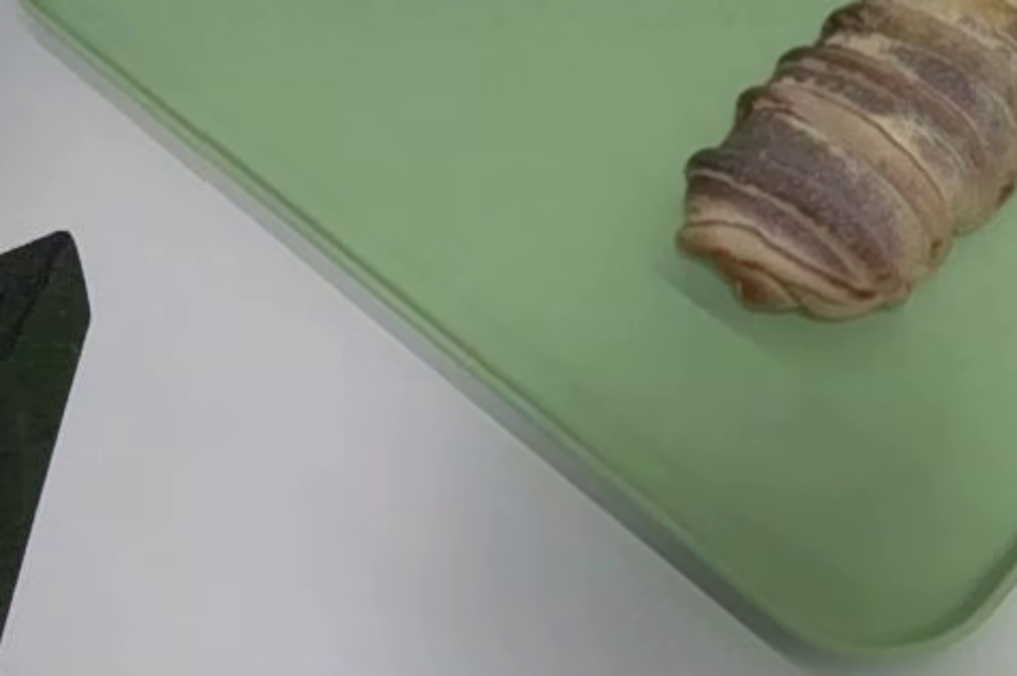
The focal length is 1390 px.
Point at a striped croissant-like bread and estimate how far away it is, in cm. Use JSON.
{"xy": [913, 110], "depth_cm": 34.8}
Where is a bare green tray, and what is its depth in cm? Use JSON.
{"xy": [446, 9], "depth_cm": 44.4}
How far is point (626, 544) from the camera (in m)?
0.356
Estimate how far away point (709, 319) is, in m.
0.378
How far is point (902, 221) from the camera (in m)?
0.344
